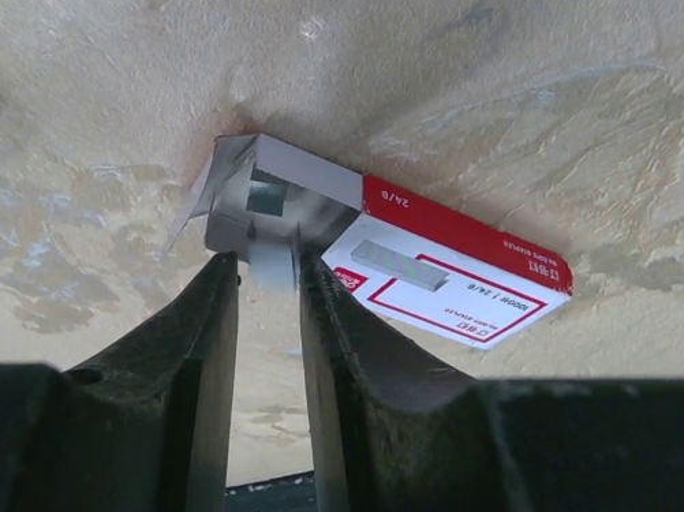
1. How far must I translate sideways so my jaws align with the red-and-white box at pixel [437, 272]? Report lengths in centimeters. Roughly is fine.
The side-to-side move that centers the gripper on the red-and-white box at pixel [437, 272] is 5 centimeters right.
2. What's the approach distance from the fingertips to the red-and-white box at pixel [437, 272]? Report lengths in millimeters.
The gripper's remaining advance to be level with the red-and-white box at pixel [437, 272] is 11 millimeters.
